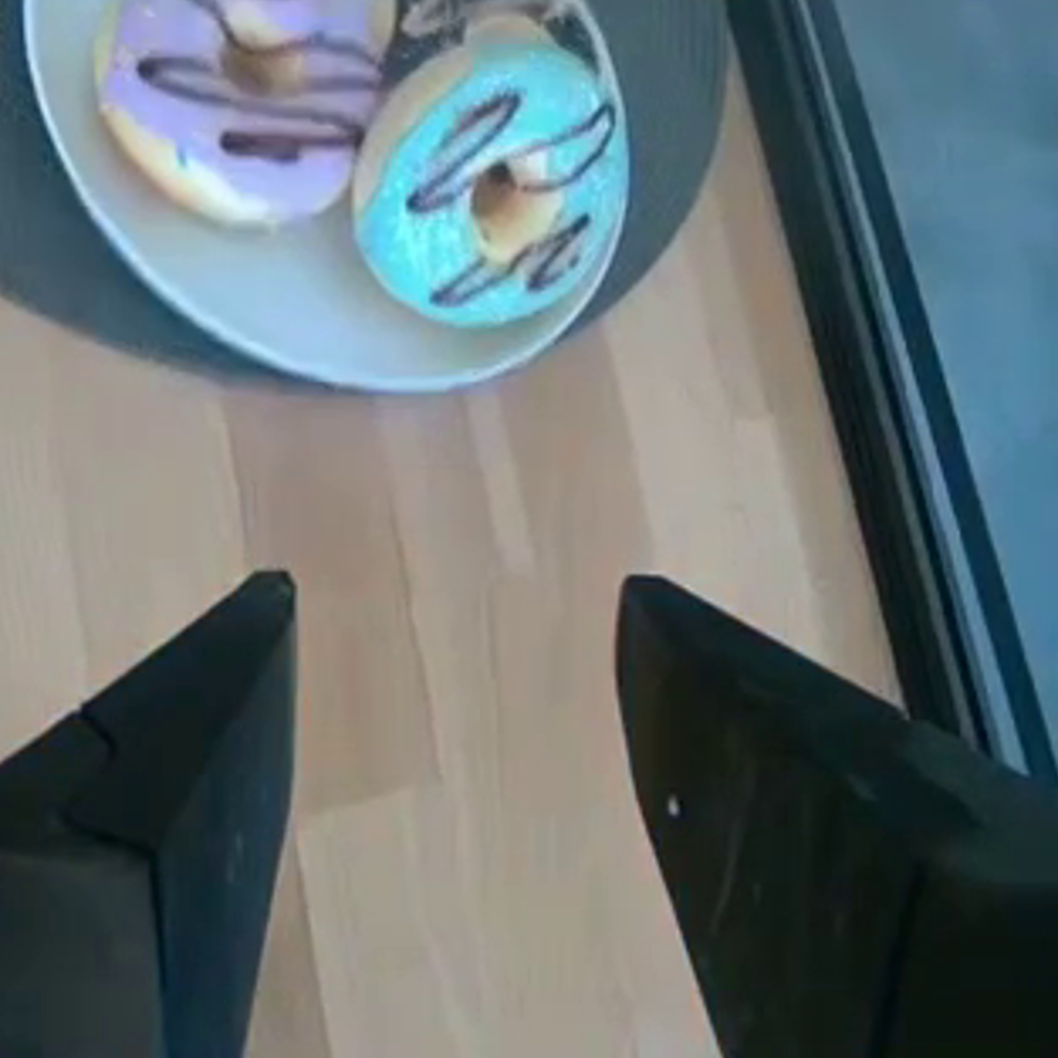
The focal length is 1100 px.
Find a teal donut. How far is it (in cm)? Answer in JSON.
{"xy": [518, 130], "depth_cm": 30.0}
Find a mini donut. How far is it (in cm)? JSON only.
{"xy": [234, 45], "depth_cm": 30.1}
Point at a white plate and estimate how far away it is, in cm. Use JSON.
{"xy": [272, 289], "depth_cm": 31.4}
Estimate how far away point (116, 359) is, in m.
0.30
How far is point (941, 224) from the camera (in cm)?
197.0
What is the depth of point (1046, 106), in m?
2.21
